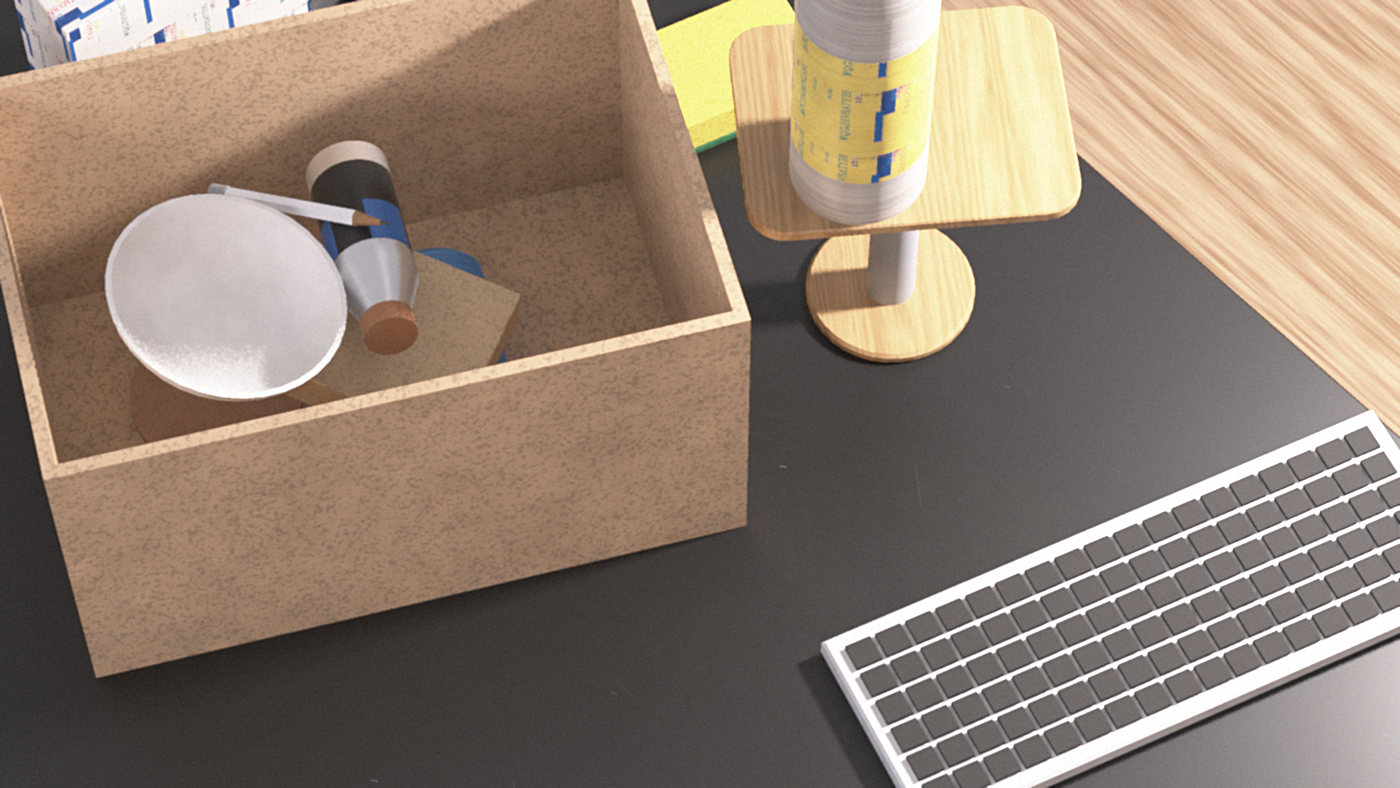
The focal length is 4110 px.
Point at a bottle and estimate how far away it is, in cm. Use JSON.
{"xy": [368, 249], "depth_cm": 226.1}
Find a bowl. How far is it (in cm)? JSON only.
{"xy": [225, 297], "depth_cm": 227.0}
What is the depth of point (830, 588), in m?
2.348
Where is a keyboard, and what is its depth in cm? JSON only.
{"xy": [1137, 621], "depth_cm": 232.1}
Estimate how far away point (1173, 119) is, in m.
3.309
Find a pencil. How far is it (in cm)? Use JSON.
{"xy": [300, 207], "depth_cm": 228.1}
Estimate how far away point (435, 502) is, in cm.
225.5
